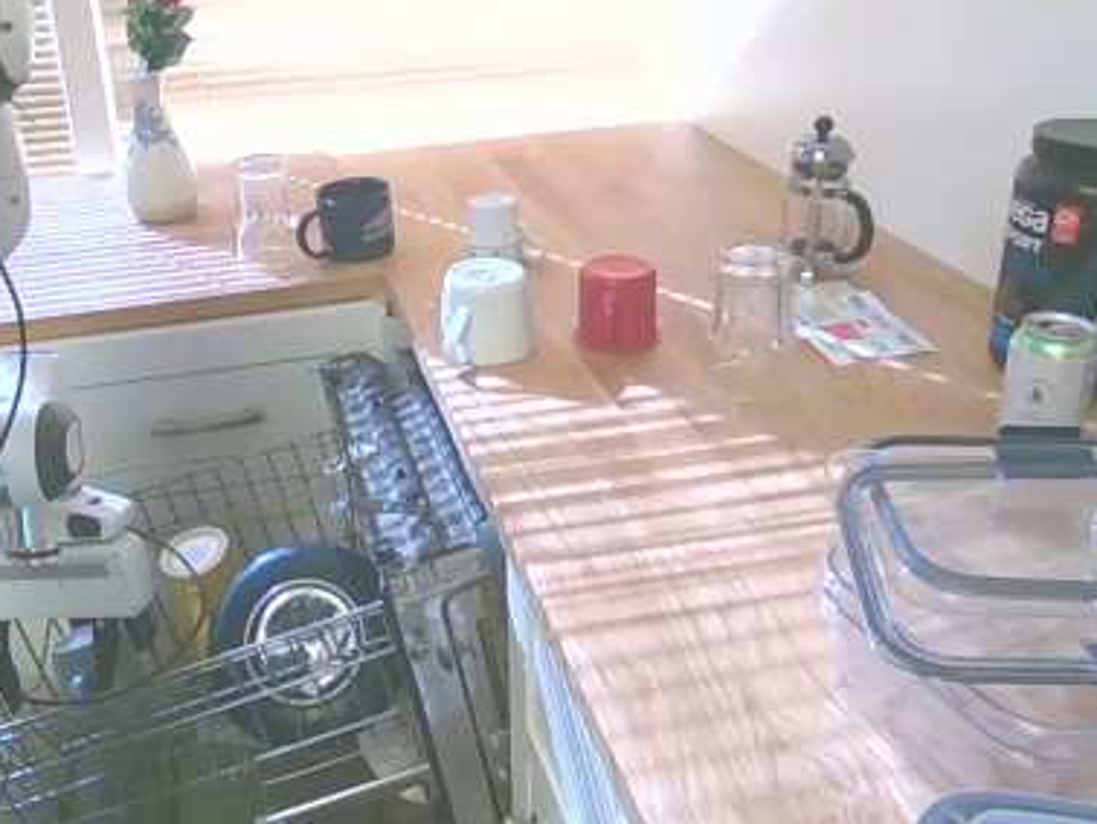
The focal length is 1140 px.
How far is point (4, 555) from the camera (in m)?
1.063
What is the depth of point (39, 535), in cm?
104.4
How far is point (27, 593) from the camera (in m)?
1.075
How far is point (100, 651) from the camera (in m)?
1.092
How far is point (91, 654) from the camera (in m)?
1.083
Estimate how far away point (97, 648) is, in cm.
108.3
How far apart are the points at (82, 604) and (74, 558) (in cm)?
4.5
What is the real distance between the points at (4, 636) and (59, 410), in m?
0.272
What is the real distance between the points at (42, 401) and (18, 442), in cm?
4.4
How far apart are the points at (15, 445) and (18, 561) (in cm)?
18.3
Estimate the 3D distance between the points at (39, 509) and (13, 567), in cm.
7.9
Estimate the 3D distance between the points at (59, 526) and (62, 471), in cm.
9.8
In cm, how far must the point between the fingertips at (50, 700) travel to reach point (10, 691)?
4.0
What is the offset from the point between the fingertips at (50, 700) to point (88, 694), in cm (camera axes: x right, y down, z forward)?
4.2, -1.1, -1.7
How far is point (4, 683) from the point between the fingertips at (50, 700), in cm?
4.7
